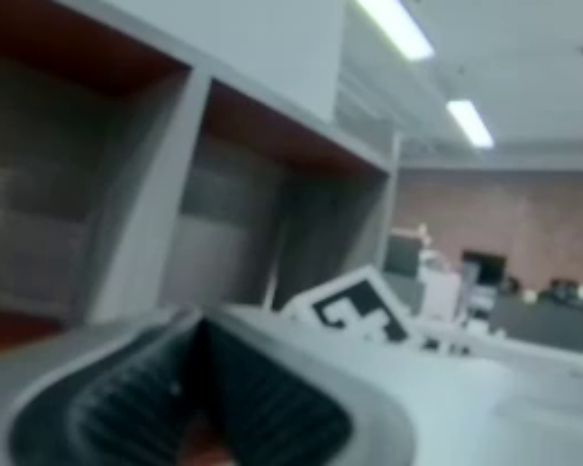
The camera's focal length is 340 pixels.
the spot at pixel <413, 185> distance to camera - 547 cm
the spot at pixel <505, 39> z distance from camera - 229 cm
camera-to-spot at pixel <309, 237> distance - 42 cm
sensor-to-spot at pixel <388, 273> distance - 247 cm
